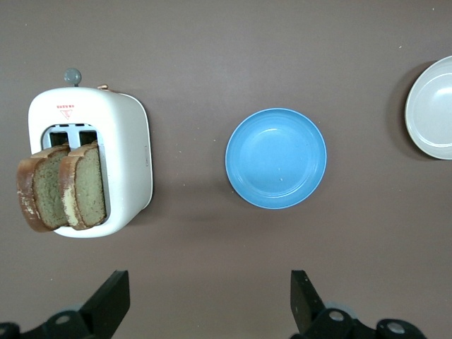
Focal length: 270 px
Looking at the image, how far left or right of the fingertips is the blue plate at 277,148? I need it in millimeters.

Looks like 107 millimeters to the right.

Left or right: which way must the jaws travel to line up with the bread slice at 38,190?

Confirmed: left.

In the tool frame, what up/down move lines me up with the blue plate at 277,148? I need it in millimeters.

Shift 76 millimeters up.

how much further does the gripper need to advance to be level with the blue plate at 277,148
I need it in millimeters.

391 millimeters or so.

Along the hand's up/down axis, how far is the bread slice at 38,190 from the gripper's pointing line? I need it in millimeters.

Offset is 26 millimeters up.

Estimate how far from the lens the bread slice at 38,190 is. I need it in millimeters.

Around 331 millimeters.

